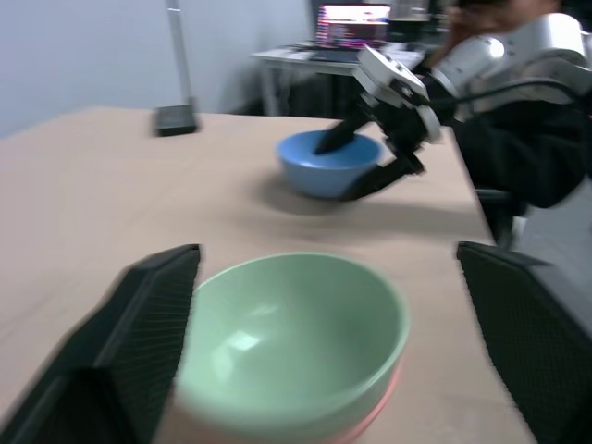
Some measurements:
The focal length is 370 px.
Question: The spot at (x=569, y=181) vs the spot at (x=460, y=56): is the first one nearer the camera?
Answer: no

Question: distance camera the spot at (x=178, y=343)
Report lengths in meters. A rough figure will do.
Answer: 0.08 m

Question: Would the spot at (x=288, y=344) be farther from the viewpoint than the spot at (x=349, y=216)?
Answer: no

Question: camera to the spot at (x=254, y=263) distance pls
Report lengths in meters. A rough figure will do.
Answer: 0.26 m

